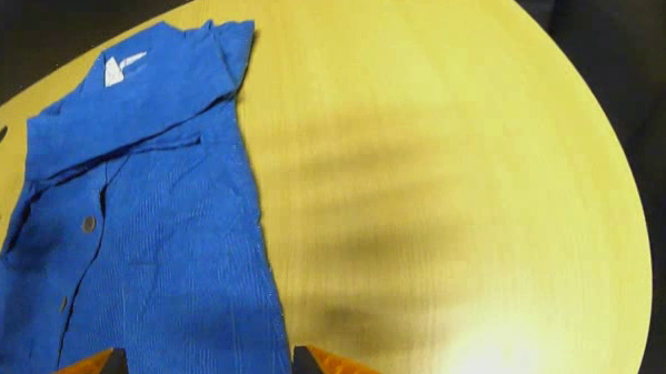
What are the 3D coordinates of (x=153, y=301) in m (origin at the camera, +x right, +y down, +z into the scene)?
(-0.151, 0.116, 0.268)

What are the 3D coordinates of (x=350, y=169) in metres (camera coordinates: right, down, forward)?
(0.015, -0.016, 0.298)

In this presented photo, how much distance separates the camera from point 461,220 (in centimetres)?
25.8

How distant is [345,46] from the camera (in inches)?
14.57

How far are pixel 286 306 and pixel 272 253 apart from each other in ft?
0.165

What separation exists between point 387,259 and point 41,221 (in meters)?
0.439

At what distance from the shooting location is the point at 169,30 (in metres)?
0.455

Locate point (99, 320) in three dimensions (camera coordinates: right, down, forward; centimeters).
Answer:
(-21.4, 15.0, 26.5)

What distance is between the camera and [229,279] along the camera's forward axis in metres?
0.263

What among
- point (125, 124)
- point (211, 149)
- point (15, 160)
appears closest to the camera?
point (211, 149)

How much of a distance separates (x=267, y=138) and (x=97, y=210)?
21.8 cm

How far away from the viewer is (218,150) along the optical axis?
0.319m

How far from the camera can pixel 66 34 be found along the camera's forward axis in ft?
1.591

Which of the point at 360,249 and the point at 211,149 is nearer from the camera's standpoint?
the point at 360,249

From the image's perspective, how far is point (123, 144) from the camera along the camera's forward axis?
37.4 cm

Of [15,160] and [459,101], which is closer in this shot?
[459,101]

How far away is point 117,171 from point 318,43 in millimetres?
294

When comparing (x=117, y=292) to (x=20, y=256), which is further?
(x=20, y=256)

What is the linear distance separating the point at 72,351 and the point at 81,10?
623mm

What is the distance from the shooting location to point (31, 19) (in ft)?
1.317

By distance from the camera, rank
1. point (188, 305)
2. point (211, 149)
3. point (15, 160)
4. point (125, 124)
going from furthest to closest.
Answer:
point (15, 160) > point (125, 124) > point (211, 149) > point (188, 305)

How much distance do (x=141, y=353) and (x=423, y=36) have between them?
0.454m

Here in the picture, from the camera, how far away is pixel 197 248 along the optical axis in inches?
11.09
